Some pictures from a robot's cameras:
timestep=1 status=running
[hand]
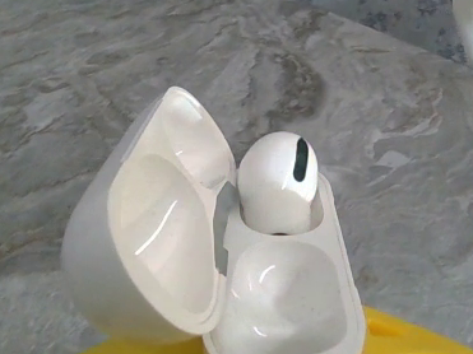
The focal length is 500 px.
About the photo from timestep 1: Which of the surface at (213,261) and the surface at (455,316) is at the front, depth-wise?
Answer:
the surface at (213,261)
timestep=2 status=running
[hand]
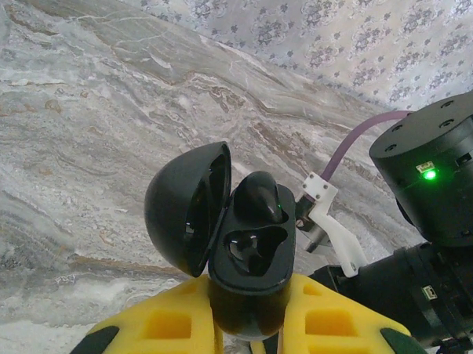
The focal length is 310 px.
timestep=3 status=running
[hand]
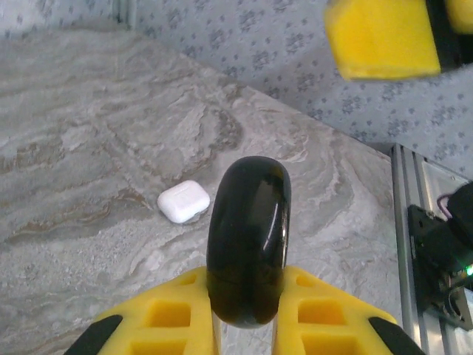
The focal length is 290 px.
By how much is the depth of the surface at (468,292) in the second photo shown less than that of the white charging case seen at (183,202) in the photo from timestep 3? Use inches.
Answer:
7.2 inches
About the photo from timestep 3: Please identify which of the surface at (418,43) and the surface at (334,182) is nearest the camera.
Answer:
the surface at (418,43)
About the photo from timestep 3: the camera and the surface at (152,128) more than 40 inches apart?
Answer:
no
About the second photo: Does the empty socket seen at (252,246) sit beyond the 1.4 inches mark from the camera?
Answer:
yes
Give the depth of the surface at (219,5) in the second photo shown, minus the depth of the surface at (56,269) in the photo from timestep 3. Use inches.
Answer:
8.6 inches
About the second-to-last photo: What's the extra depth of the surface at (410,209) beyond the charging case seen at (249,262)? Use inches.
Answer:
3.4 inches
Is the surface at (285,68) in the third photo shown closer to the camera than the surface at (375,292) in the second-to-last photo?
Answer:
no
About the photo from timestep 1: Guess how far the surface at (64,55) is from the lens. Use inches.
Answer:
18.1 inches
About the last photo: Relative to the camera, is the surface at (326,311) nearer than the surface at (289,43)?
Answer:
yes
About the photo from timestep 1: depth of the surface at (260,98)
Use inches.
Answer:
18.3 inches
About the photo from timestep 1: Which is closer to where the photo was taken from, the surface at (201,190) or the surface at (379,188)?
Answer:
the surface at (201,190)
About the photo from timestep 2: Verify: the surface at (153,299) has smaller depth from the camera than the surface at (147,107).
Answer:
yes
